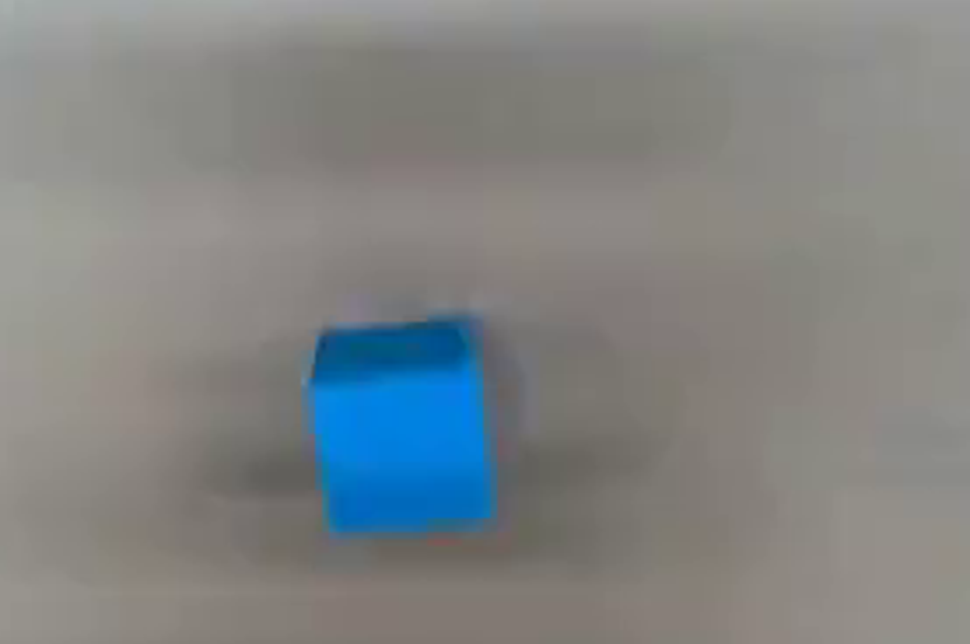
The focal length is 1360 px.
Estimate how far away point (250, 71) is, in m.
0.291
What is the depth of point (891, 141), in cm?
29.9
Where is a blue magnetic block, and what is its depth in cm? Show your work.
Pixel: (400, 397)
Edge pixels: (392, 327), (410, 529)
Apparent size = √((410 − 392)² + (529 − 327)²) = 203 px
True size ≈ 4.6 cm
Depth = focal length × true size / apparent size = 1360 × 4.6 / 203 = 30.8 cm
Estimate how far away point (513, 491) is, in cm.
32.9
